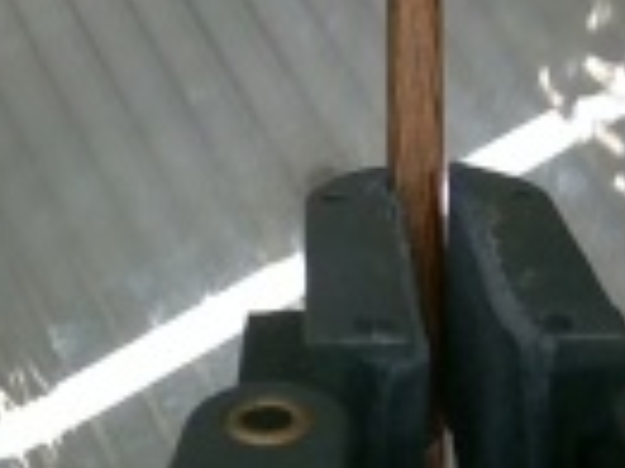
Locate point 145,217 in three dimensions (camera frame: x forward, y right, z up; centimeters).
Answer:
(19.3, -3.1, 0.3)

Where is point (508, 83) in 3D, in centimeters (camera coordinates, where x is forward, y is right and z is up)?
(19.9, 3.8, 2.9)

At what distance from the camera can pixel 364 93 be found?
19.9cm

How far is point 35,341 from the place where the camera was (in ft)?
0.62

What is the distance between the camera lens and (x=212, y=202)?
0.635 feet

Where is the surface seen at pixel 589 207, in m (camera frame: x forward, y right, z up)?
(0.192, 0.052, 0.005)

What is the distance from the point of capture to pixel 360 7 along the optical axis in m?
0.20

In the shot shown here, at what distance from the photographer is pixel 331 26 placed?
0.20 m

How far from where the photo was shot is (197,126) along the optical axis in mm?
198

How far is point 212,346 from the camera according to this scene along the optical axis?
0.612 feet

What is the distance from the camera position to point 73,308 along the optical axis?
0.621ft

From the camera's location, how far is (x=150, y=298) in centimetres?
18.9
